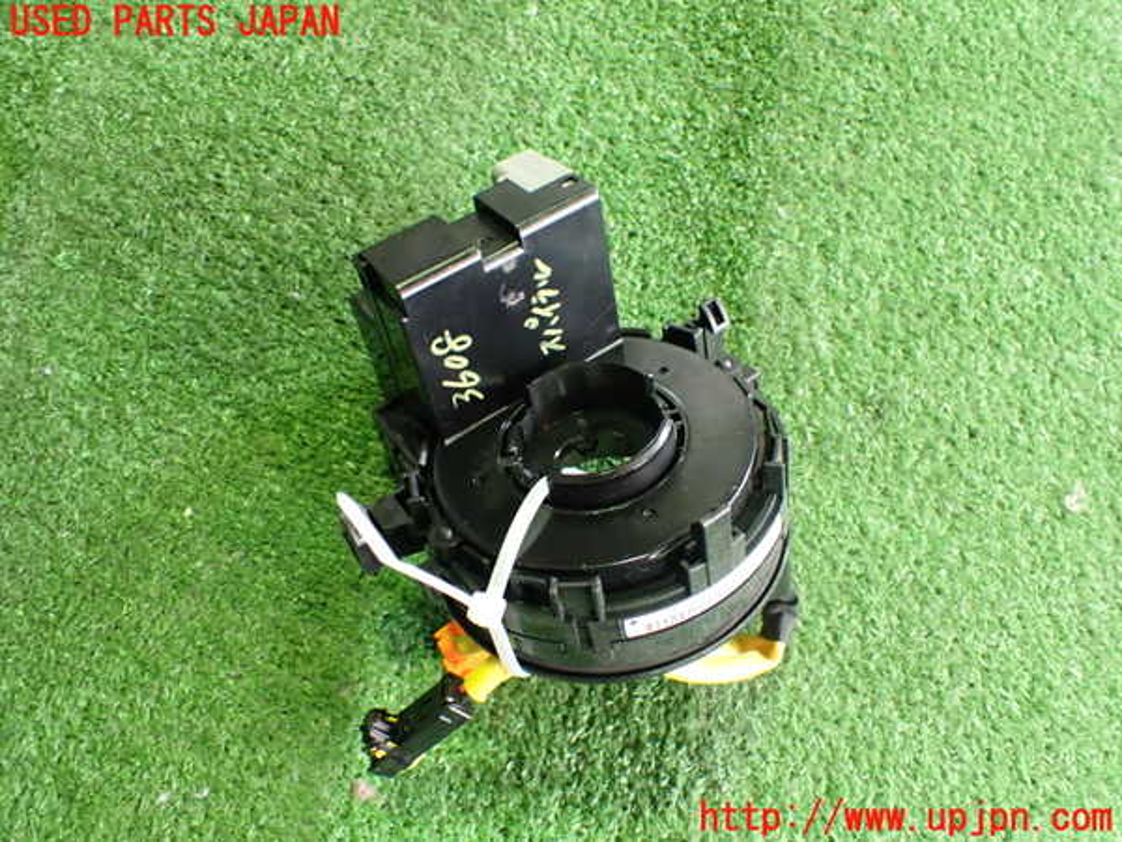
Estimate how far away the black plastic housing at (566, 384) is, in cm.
27.3
